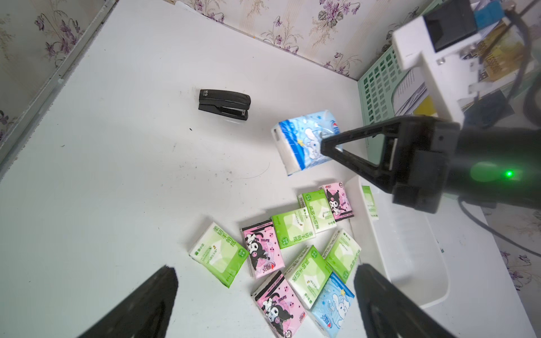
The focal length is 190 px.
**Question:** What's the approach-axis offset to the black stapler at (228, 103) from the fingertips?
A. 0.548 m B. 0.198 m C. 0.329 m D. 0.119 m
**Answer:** C

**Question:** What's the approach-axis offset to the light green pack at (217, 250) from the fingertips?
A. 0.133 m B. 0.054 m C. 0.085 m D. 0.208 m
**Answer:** A

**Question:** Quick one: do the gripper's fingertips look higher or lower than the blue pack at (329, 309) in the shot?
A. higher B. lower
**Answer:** A

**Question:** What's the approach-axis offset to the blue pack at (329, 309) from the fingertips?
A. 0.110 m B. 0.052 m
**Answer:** A

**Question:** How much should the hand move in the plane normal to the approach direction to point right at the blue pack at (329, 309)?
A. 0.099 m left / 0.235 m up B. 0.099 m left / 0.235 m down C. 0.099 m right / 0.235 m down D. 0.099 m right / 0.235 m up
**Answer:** C

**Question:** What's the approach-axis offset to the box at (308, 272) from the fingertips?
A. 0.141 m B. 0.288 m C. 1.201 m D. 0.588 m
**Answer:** A

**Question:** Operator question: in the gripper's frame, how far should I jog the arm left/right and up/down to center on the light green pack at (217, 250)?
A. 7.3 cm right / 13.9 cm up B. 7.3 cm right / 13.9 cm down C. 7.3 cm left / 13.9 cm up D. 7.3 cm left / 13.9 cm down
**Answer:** D

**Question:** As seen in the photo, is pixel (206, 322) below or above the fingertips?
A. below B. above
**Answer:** A

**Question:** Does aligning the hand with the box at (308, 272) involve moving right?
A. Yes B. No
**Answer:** A

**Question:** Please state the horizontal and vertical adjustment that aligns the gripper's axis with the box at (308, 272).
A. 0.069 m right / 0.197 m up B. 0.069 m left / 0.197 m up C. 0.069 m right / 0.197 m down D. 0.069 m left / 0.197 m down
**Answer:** C

